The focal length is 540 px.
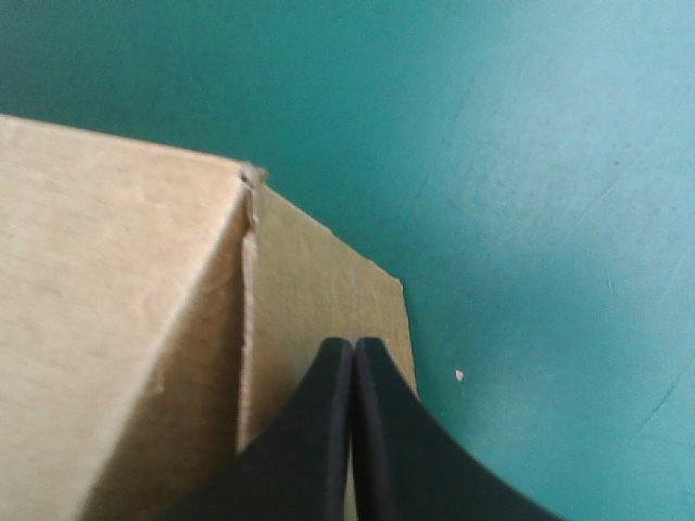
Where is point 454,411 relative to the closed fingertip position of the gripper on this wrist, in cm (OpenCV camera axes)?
(5.3, 5.8, 15.1)

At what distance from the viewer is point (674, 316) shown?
9.39 inches

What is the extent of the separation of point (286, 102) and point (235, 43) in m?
0.054

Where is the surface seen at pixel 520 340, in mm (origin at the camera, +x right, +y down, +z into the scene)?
(85, 51, 263)

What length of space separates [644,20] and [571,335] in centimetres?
15.0

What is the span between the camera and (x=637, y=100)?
0.248 m

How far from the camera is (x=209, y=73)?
0.338 meters

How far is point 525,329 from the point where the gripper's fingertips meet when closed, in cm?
16.4

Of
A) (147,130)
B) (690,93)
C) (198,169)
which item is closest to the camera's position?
(198,169)

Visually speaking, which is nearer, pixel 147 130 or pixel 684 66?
pixel 684 66

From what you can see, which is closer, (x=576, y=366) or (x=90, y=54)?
(x=576, y=366)

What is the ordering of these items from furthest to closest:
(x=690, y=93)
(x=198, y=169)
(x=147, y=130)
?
(x=147, y=130) → (x=690, y=93) → (x=198, y=169)

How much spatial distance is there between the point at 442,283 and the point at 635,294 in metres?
0.088

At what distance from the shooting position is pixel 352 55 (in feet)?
0.994

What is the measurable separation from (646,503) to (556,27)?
22.3 centimetres

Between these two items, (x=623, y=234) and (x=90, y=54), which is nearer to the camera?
(x=623, y=234)

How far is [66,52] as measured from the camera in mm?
385

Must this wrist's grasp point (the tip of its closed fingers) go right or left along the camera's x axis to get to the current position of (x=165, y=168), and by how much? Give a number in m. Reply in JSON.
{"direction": "left", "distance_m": 0.040}

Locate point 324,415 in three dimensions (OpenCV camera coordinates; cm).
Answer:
(-0.4, 2.9, 8.6)

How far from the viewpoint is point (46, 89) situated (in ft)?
1.283

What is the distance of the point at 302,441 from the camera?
0.078 metres

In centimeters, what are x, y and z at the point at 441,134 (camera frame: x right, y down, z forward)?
(5.0, -5.3, 28.1)

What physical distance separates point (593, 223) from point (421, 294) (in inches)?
3.52

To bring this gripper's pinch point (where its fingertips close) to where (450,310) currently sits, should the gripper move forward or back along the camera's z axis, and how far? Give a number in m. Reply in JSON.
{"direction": "forward", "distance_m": 0.154}

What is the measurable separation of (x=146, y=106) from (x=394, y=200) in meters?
0.184

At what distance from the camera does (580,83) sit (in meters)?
0.258

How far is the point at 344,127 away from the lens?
30.2 centimetres
